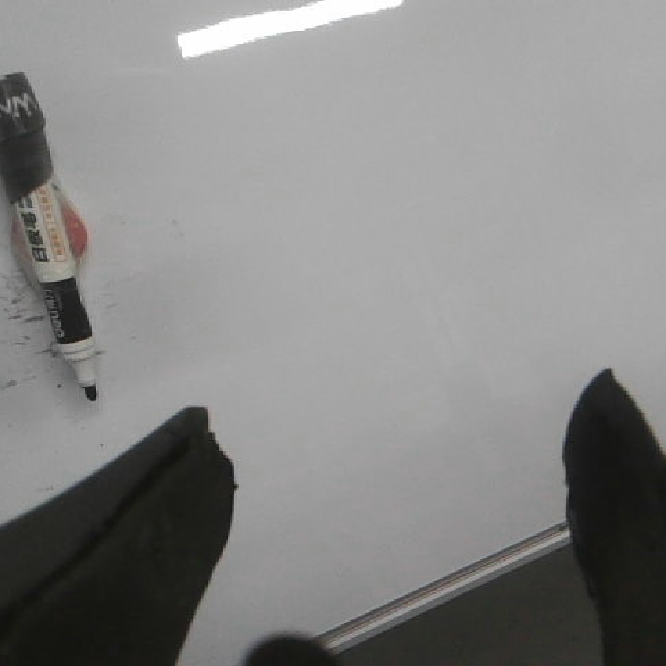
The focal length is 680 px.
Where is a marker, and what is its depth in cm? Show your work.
Position in the image: (13, 114)
Edges: (2, 77), (94, 398)
Size in pixels = √((94 - 2)² + (398 - 77)²) = 334 px
True size ≈ 13.7 cm
Depth = focal length · true size / size in pixels = 680 · 13.7 / 334 = 27.9 cm
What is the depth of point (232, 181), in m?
0.319
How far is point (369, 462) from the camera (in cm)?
38.6
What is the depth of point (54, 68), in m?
0.282
